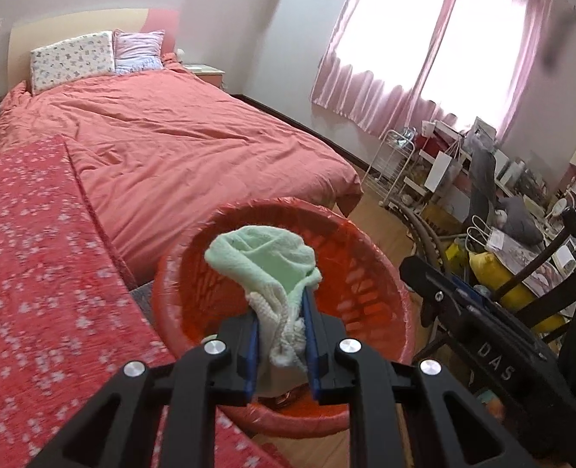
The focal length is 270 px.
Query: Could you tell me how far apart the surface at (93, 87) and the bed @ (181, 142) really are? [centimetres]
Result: Somewhere around 102.4 cm.
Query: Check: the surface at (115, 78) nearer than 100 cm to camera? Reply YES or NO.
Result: NO
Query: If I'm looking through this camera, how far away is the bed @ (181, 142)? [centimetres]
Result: Depth: 86.5 cm.
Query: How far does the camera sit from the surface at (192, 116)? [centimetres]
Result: 106.8 cm or so.
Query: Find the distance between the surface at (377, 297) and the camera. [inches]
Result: Somewhere near 12.4 in.
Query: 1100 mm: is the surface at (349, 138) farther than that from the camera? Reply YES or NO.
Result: YES
